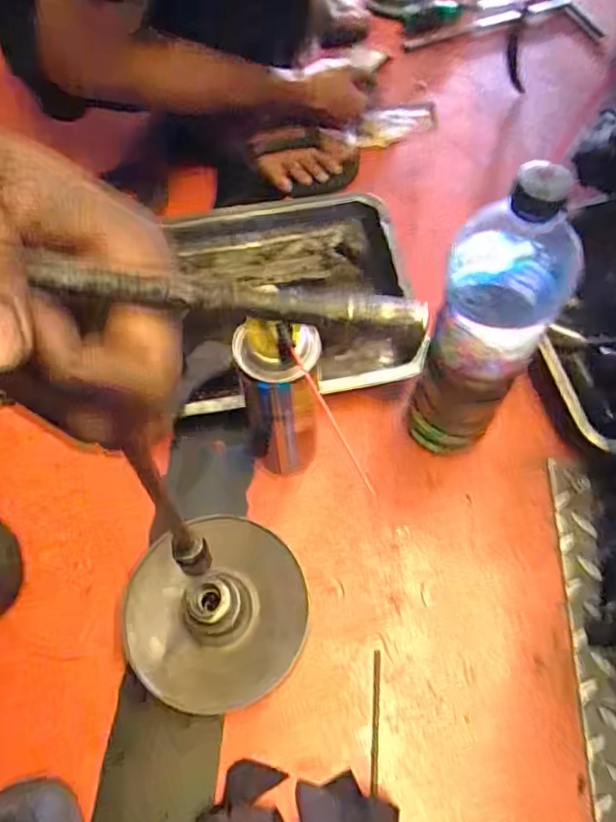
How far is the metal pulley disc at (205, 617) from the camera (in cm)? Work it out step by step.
Endpoints: (216, 515), (216, 716)
Real size ~ 17.0 cm
Apparent size = 716 - 515 = 201 px
Focal length ~ 560 px
Depth = focal length * real size / apparent size = 560 * 17.0 / 201 = 47.4 cm
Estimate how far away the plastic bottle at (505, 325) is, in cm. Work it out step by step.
Endpoints: (573, 177), (409, 434)
Real size ~ 24.4 cm
Apparent size = sqrt((573 - 409)**2 + (434 - 177)**2) = 305 px
Depth = focal length * real size / apparent size = 560 * 24.4 / 305 = 44.8 cm
